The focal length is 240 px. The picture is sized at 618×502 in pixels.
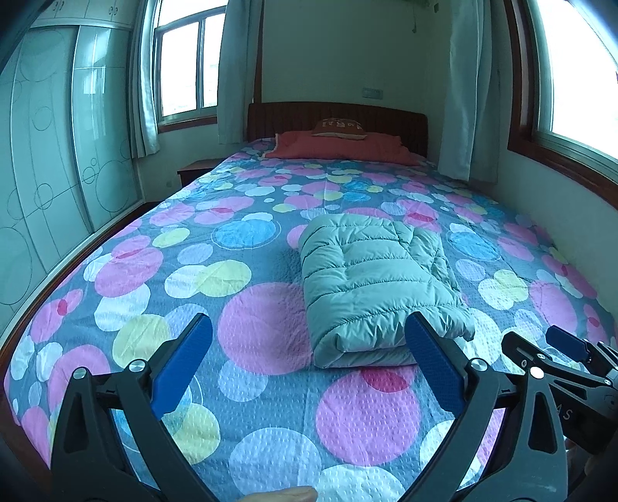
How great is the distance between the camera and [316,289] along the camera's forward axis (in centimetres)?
30.1

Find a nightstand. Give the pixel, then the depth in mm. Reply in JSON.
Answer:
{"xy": [193, 169], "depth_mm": 1632}

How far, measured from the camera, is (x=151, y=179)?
6.582 feet

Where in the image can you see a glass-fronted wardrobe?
[46,173]

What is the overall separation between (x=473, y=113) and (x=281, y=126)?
4.597ft

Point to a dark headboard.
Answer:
(336,115)

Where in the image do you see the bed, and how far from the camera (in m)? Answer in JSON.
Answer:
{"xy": [262, 324], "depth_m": 0.325}

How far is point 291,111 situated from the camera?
1644 millimetres

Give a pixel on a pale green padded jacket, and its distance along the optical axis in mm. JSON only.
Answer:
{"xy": [370, 282], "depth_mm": 288}

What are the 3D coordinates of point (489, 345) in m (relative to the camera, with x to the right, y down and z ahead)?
(0.283, 0.151, 0.273)

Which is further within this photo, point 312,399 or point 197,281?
point 197,281

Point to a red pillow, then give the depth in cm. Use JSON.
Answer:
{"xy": [336, 148], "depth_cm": 138.0}

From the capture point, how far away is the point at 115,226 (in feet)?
5.616

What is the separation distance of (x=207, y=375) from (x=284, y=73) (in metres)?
2.054

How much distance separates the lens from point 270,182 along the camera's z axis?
3.016 feet

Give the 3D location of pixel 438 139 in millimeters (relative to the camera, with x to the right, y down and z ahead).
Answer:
(994, -850, 1499)

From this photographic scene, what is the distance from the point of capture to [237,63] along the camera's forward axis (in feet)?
4.350

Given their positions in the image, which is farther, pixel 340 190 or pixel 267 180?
pixel 267 180

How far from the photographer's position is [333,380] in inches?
10.07

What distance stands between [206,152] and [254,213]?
1.641 meters

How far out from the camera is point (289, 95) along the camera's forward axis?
5.386ft

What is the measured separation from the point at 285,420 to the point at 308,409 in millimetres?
29

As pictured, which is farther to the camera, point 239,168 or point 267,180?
point 239,168
